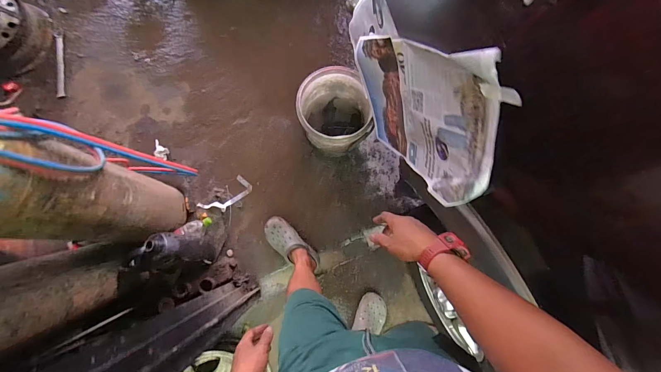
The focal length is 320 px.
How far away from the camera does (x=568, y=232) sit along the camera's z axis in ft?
1.88

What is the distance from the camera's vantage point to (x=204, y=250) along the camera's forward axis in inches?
48.41

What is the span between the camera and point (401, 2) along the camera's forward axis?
2.131 feet

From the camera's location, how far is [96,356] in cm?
53.5

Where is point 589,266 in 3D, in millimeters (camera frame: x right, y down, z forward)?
(428, 133, 530)

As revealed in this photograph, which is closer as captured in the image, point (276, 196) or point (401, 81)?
point (401, 81)

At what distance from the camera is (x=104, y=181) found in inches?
35.23

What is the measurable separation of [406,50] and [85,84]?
1.54m

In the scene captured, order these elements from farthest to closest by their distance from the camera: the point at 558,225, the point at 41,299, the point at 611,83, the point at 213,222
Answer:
the point at 213,222 → the point at 41,299 → the point at 558,225 → the point at 611,83

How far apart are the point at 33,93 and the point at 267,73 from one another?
41.25 inches

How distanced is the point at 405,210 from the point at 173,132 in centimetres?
112.4

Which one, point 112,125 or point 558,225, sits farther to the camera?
point 112,125

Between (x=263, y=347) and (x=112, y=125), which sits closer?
(x=263, y=347)

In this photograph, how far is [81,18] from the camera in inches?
60.53

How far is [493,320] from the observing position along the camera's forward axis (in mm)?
376

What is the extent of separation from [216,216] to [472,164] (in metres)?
1.13

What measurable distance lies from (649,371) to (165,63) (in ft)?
6.08

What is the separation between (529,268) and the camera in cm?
65.3

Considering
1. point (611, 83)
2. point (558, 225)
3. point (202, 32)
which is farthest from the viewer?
point (202, 32)

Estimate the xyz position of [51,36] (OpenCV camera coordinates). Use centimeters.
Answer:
(-130.8, -70.2, 150.4)

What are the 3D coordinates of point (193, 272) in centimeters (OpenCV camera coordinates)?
(-55.0, 34.6, 128.4)

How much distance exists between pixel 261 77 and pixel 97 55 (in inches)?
30.65

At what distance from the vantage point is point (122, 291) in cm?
113.9
